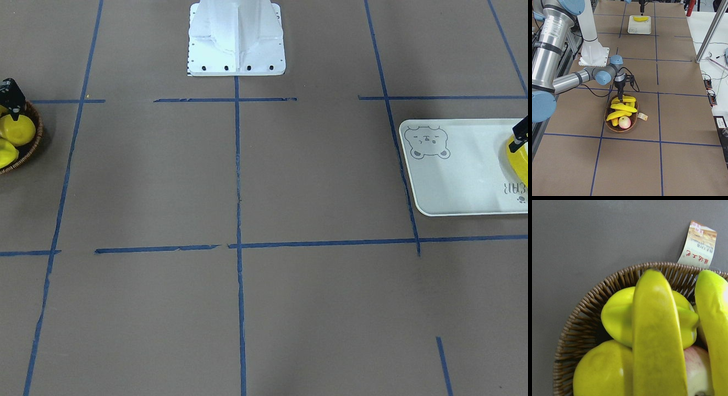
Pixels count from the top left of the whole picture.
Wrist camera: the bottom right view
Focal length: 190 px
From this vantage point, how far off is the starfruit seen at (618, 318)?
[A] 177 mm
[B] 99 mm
[A] 177 mm
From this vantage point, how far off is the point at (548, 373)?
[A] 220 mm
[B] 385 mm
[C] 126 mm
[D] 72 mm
[A] 220 mm
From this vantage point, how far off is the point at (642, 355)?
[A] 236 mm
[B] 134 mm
[B] 134 mm
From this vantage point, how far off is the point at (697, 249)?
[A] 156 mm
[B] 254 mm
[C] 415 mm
[B] 254 mm
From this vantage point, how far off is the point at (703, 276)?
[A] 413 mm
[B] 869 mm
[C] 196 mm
[C] 196 mm
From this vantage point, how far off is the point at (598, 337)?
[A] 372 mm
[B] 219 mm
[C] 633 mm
[B] 219 mm
